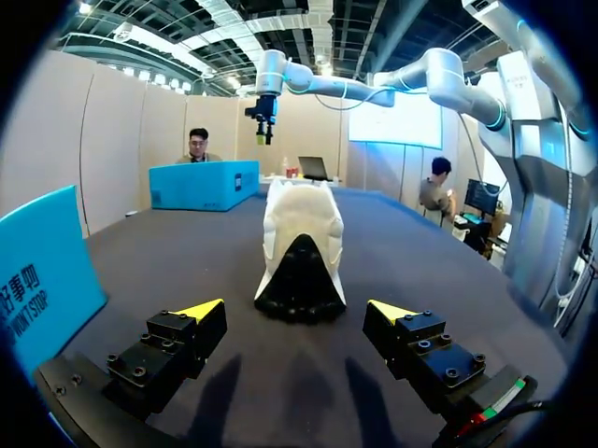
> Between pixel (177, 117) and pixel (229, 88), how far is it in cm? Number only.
351
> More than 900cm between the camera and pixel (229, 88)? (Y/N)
N.
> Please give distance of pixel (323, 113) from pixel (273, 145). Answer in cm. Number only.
79
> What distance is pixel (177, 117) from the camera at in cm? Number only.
184
